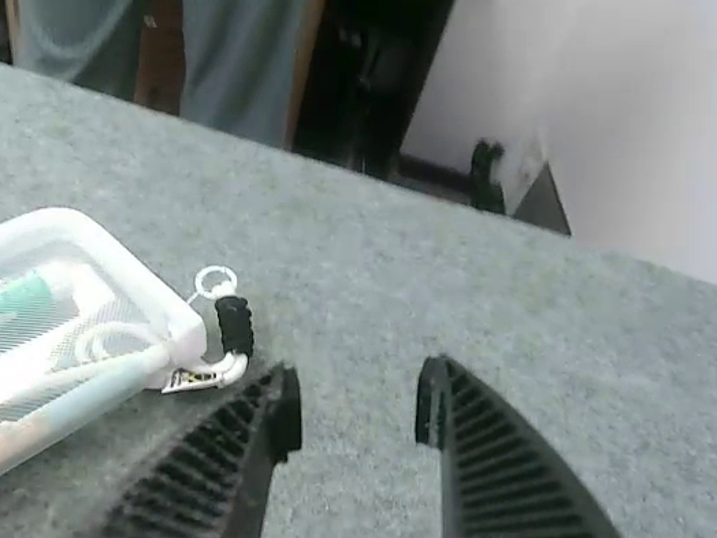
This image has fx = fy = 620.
Q: depth of pixel (x=620, y=451)
[a] 36.1 cm
[b] 82.2 cm
[c] 54.5 cm
[d] 124.1 cm
A: [a]
Q: depth of the small tag located at (x=201, y=381)
[a] 31.6 cm
[b] 14.5 cm
A: [a]
Q: depth of pixel (x=409, y=311)
[a] 39.7 cm
[b] 11.3 cm
[c] 21.2 cm
[d] 6.1 cm
A: [a]
Q: depth of pixel (x=679, y=218)
[a] 88.3 cm
[b] 142.1 cm
A: [a]
Q: depth of pixel (x=542, y=477)
[a] 9.0 cm
[b] 4.8 cm
A: [a]
